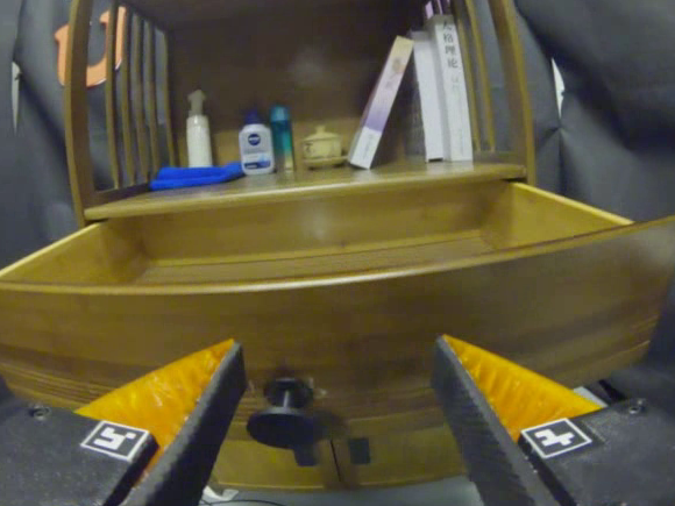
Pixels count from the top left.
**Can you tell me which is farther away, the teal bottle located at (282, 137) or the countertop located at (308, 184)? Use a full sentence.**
Of the teal bottle located at (282, 137) and the countertop located at (308, 184), the one with the larger depth is the teal bottle.

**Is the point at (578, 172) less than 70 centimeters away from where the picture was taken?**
No.

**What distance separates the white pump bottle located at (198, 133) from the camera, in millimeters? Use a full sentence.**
The white pump bottle located at (198, 133) is at a depth of 672 millimeters.

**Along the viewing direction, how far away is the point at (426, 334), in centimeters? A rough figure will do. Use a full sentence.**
The distance from the camera to the point at (426, 334) is 18 centimeters.

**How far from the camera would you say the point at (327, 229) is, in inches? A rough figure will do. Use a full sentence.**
From the viewpoint of this photo, the point at (327, 229) is 19 inches away.

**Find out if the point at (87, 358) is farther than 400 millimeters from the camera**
No.

